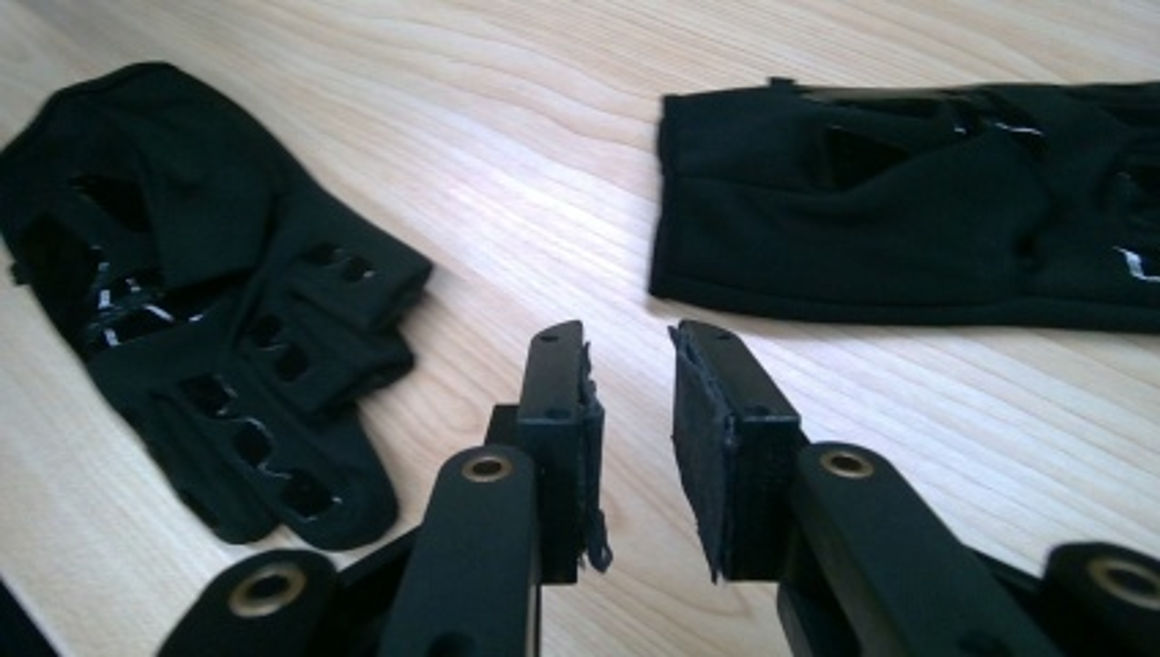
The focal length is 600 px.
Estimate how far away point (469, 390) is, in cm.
18.6
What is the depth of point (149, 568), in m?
0.169
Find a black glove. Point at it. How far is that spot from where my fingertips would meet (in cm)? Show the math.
Where the fingertips would meet: pixel (626, 362), depth ≈ 11.2 cm
Black glove: pixel (228, 294), depth ≈ 19.3 cm
Ahead = object depth − fingertip depth = 19.3 − 11.2 = 8.1 cm
Right of the fingertips ≈ -12.3 cm
Down from the fingertips ≈ -1.8 cm
Straight-line distance = √(ahead² + right² + down²) = √(8.1² + (-12.3)² + (-1.8)²) = 14.8 cm
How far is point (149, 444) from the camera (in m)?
0.175
